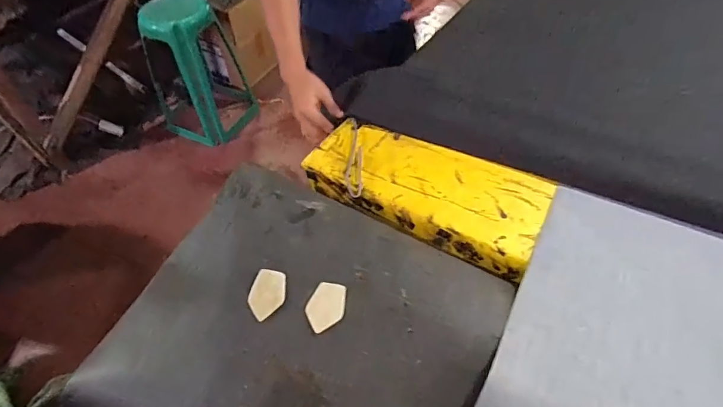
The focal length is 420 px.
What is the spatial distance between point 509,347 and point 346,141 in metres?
0.395

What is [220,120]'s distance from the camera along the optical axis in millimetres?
1939

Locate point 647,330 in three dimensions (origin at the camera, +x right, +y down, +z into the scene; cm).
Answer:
(30.1, 13.4, 44.4)

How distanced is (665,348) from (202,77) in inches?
69.50

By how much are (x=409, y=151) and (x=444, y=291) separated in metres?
0.265

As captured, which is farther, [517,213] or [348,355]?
[517,213]

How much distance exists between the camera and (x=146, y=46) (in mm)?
1766

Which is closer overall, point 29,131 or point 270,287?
point 270,287

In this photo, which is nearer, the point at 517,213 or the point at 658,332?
the point at 658,332

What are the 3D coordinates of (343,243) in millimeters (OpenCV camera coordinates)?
(-23, 48, 510)

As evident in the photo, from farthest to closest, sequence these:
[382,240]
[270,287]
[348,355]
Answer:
1. [382,240]
2. [270,287]
3. [348,355]

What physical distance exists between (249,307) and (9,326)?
1.876m

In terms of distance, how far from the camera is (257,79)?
2113 millimetres

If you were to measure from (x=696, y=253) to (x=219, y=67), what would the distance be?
7.282 feet

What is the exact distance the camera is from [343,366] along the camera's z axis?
410mm

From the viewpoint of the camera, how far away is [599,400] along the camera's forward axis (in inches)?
14.50

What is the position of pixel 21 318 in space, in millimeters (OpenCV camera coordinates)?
(-1407, 475, 1742)

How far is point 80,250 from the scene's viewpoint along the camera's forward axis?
1615 millimetres

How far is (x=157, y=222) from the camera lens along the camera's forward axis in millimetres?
1733

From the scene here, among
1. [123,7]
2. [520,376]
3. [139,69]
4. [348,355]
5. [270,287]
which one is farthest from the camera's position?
[139,69]

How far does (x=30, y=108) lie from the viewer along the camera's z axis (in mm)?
1713

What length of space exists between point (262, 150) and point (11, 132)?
42.47 inches

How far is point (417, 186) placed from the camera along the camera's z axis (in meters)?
0.600
